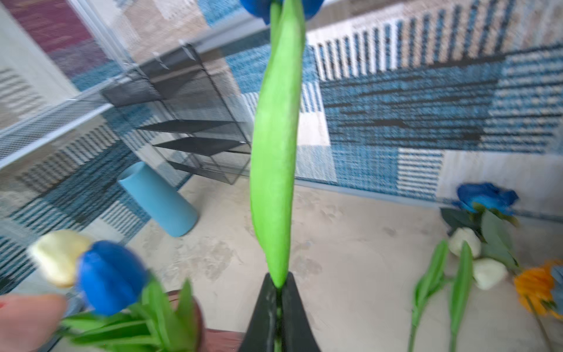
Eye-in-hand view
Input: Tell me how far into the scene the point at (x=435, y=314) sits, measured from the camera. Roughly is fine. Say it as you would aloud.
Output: Eleven inches
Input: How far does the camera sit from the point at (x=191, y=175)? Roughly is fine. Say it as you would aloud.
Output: Thirty-five inches
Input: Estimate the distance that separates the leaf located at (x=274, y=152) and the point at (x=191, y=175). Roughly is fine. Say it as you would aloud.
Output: Thirty-six inches
